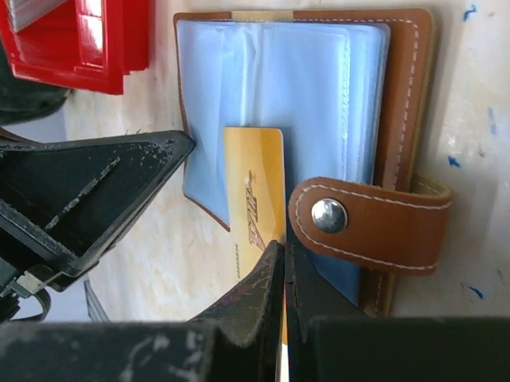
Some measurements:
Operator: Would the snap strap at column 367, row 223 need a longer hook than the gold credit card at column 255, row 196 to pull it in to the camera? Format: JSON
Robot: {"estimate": "no"}
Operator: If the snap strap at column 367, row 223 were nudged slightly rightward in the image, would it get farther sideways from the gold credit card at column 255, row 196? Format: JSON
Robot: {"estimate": "yes"}
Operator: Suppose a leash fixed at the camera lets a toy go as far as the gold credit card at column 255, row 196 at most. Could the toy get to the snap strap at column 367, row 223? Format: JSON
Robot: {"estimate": "yes"}
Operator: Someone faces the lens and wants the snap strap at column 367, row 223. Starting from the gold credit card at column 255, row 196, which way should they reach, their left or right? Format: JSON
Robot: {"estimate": "left"}
